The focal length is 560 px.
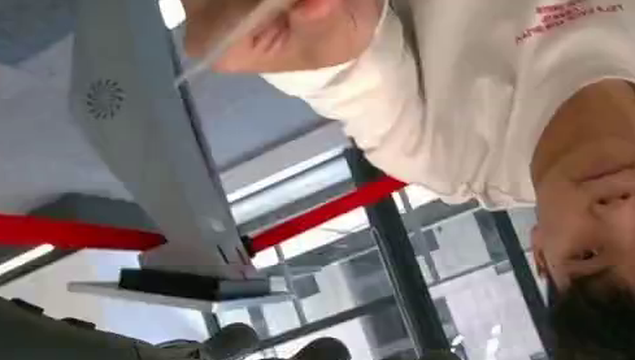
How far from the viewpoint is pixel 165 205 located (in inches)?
45.63

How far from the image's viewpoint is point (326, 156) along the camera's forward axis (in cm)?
343.5

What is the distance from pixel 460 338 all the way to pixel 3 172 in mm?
2325

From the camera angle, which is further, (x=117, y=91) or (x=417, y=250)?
(x=417, y=250)

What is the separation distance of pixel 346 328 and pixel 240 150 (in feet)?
3.859

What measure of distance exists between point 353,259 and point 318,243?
0.231 meters

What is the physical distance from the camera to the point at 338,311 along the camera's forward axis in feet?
10.547

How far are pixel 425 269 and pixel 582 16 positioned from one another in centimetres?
255.4

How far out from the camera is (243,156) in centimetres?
322.1

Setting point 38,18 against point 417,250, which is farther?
point 417,250

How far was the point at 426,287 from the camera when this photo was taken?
9.983ft

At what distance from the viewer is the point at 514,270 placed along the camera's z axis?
2.918m

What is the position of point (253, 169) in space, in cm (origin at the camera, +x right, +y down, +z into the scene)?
(-37.7, -5.7, 334.8)

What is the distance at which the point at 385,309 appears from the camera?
10.294ft

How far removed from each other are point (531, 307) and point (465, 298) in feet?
1.105

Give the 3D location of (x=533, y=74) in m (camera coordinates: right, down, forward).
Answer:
(0.239, -0.116, 0.634)

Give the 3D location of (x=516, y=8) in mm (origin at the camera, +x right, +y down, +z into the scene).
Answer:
(220, -189, 639)

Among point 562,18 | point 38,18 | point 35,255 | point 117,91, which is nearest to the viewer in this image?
point 562,18

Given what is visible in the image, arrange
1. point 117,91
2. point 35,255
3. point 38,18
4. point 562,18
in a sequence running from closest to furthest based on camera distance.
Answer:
point 562,18 → point 117,91 → point 38,18 → point 35,255

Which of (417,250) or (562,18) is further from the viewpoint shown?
(417,250)

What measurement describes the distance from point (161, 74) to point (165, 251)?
0.431m

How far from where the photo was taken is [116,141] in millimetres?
1203

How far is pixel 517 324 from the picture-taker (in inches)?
113.35
